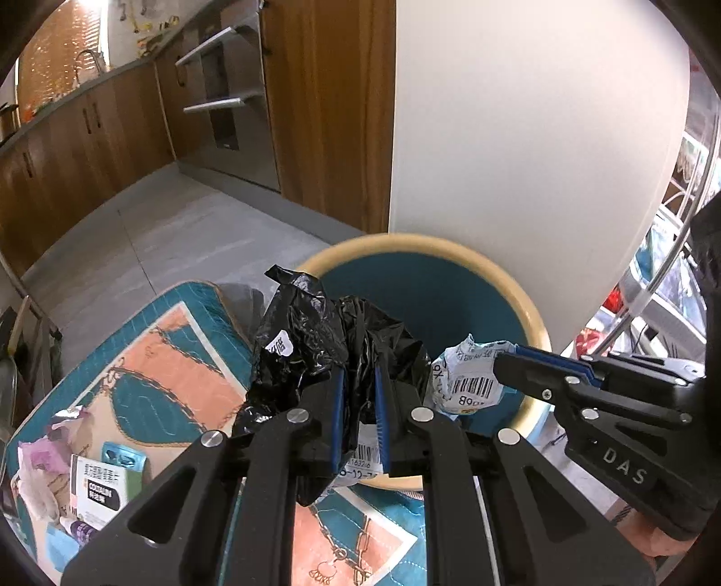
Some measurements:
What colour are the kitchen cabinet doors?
They are brown.
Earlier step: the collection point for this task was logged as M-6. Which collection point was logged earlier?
Collection point M-6
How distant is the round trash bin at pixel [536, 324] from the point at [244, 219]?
about 34.1 in
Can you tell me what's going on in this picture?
A black gripper is holding a crumpled black plastic bag near a round bin, with a patterned cloth covered in small items beside it and a kitchen behind.
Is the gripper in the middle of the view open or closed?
It is partly closed, gripping something between its jaws.
